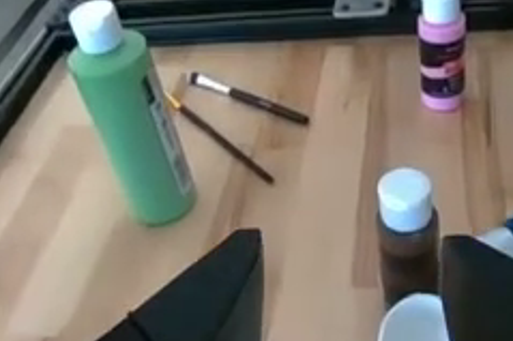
If a spotlight sweeping sideways lit the teal bottle at (114, 71) first and then the dark bottle at (408, 221), which way was it moving, left or right? right
Drawing a vertical line through the teal bottle at (114, 71), how many of the dark bottle at (408, 221) and the teal bottle at (114, 71) lie strictly to its left in the picture: none or one? none
